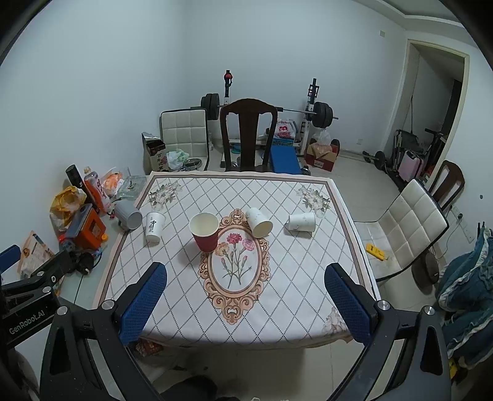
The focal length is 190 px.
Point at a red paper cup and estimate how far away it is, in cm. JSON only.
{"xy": [204, 224], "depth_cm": 53.3}
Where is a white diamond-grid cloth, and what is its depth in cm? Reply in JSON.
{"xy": [269, 299], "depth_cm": 47.9}
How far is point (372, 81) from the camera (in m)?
1.698
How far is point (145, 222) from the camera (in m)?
0.652
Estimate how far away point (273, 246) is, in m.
0.607
